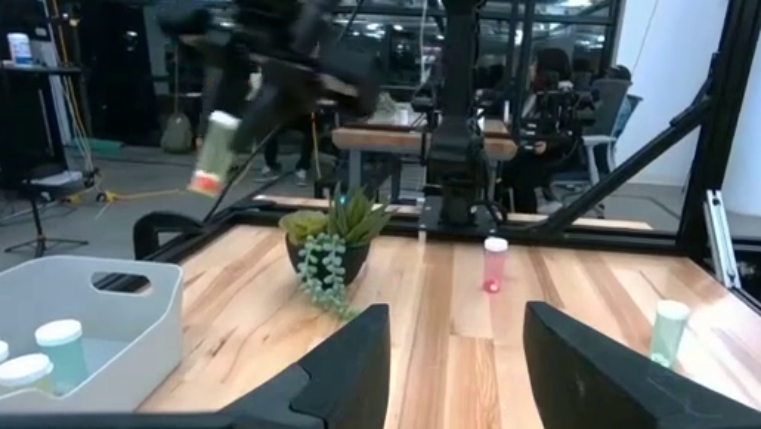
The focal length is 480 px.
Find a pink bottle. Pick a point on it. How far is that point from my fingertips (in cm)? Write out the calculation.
Where the fingertips would meet: pixel (463, 325), depth ≈ 11.0 cm
Pink bottle: pixel (495, 244), depth ≈ 58.6 cm
Ahead = object depth - fingertip depth = 58.6 - 11.0 = 47.6 cm
Right of the fingertips ≈ 8.4 cm
Down from the fingertips ≈ -1.5 cm
Straight-line distance = √(ahead² + right² + down²) = √(47.6² + 8.4² + (-1.5)²) = 48.4 cm
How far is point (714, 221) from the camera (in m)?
0.677
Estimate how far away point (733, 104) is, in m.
0.655
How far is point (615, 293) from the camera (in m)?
0.599
